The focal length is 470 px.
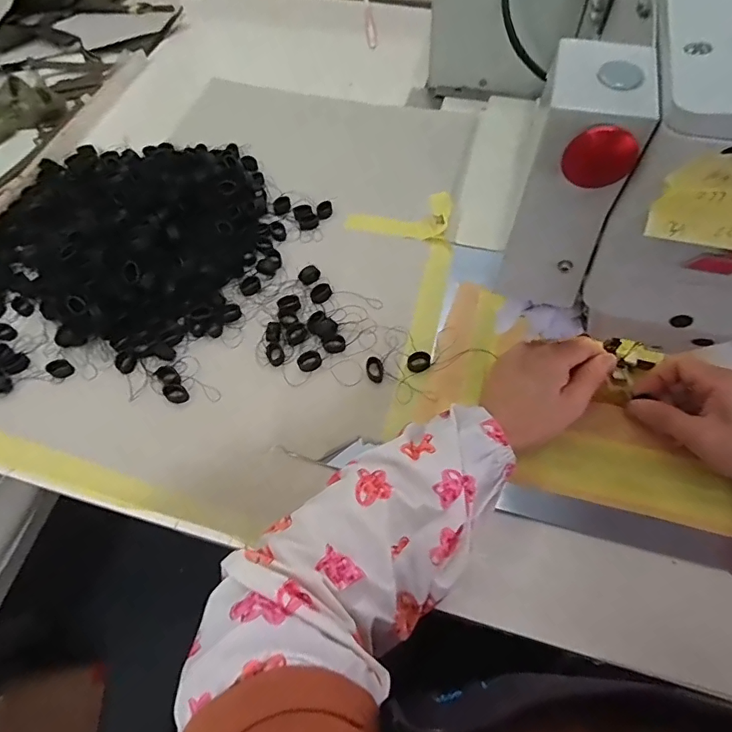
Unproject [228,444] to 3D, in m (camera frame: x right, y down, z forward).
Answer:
(-0.113, 0.065, 0.388)

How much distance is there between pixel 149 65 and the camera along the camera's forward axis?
652 mm

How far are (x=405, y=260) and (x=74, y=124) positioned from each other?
0.460m

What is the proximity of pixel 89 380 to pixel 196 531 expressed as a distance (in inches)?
6.87

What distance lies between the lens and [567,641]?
1.026 feet

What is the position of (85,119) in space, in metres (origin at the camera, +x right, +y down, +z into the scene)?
(-0.353, -0.311, 0.593)

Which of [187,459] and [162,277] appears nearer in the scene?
[187,459]

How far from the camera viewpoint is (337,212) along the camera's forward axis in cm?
51.3

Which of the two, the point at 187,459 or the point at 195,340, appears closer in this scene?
the point at 187,459

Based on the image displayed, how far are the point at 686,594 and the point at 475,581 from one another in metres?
0.143

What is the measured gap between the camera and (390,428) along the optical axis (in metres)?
0.386

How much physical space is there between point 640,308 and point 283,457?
27.0 cm

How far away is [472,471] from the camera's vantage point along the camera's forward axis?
0.312 meters

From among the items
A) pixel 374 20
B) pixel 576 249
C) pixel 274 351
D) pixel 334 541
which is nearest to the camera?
pixel 576 249

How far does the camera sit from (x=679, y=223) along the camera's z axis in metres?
0.204

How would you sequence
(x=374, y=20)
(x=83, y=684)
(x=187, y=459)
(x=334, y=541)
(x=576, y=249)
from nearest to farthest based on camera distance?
(x=576, y=249)
(x=334, y=541)
(x=187, y=459)
(x=374, y=20)
(x=83, y=684)

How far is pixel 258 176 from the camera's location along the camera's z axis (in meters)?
0.533

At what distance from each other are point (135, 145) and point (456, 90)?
1.356 ft

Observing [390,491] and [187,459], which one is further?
[187,459]

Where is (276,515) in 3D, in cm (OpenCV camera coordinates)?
(-6.8, 11.5, 36.0)

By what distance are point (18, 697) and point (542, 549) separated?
948 mm

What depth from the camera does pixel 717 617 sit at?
0.315m

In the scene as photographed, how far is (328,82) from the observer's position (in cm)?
62.5
